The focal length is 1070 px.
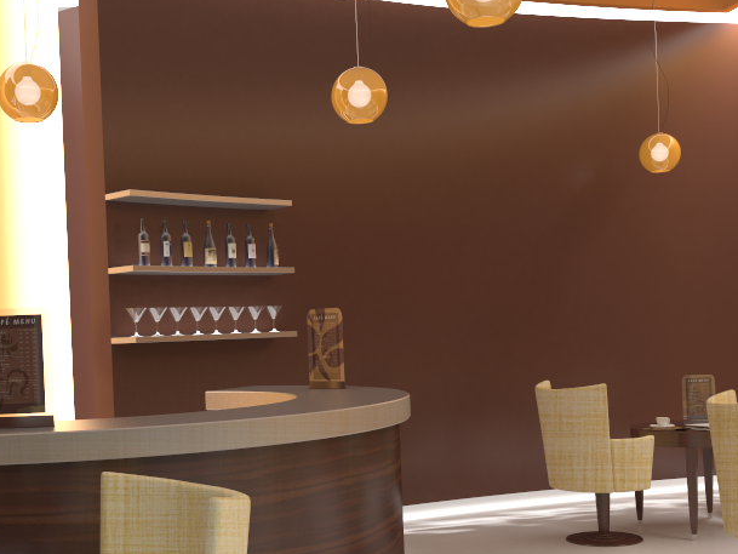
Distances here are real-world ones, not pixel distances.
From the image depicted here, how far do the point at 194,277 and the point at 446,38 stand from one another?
2.81m

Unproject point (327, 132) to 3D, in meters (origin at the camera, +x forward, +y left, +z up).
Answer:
(7.67, 0.29, 1.02)

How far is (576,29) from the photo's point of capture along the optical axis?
8701 mm

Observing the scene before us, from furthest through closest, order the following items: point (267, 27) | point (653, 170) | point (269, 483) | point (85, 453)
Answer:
point (653, 170)
point (267, 27)
point (269, 483)
point (85, 453)

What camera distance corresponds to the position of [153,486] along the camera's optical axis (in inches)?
116

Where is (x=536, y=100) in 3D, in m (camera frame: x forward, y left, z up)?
(8.54, -1.29, 1.37)

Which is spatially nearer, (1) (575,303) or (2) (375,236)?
(2) (375,236)

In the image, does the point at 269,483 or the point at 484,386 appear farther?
the point at 484,386

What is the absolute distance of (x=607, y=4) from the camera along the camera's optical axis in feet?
28.2

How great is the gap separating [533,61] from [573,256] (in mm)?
1549

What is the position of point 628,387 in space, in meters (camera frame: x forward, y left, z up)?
(8.67, -2.07, -0.89)

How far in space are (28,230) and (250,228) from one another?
143 centimetres

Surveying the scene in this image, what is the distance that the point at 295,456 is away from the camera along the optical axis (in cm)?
386

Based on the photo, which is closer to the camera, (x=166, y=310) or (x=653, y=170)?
(x=166, y=310)

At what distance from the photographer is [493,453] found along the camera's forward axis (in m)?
8.20

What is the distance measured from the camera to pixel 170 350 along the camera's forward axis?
6731 millimetres

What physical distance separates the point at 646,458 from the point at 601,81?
341cm

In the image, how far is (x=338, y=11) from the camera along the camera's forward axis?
7.79 m

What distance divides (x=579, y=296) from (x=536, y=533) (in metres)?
2.20

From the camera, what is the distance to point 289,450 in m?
3.84

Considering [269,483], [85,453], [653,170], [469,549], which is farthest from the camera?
[653,170]

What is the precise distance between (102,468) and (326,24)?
193 inches

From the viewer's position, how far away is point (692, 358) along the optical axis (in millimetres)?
8861
